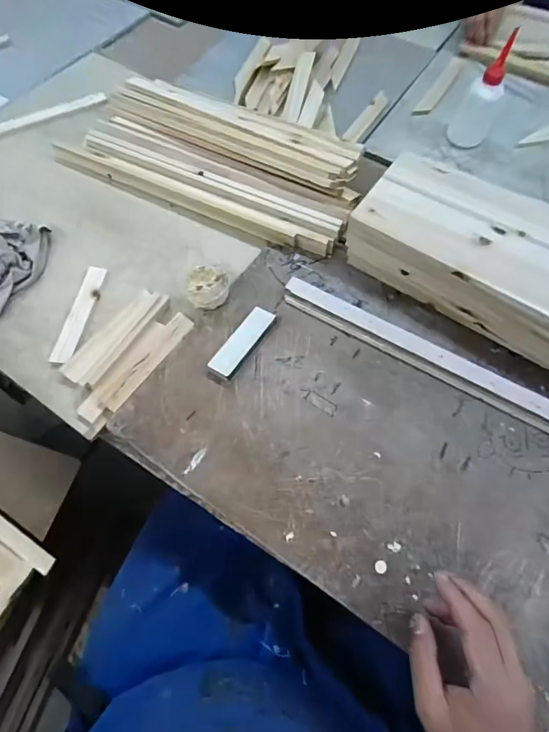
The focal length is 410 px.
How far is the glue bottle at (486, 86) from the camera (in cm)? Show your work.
Endpoints: (519, 27), (458, 148)
Real size ≈ 22.8 cm
Size in the image = √((519 - 458)² + (148 - 27)²) = 136 px
Distance = focal length · real size / size in the image = 410 · 22.8 / 136 = 68.7 cm
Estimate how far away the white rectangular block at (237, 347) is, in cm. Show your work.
Endpoints: (266, 310), (215, 375)
Real size ≈ 10.9 cm
Size in the image = √((266 - 215)² + (375 - 310)²) = 83 px
Distance = focal length · real size / size in the image = 410 · 10.9 / 83 = 53.8 cm
